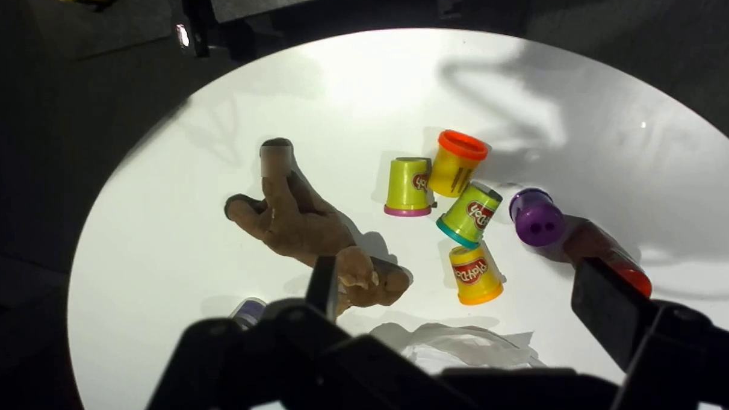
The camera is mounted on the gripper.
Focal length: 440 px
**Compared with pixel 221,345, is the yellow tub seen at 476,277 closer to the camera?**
Nope

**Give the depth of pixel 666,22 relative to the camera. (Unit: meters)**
1.092 meters

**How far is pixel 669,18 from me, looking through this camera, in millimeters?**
1090 millimeters

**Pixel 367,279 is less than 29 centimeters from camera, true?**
Nope

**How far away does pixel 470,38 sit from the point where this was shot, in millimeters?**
430 millimeters

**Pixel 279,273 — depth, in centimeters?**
55.4 centimeters

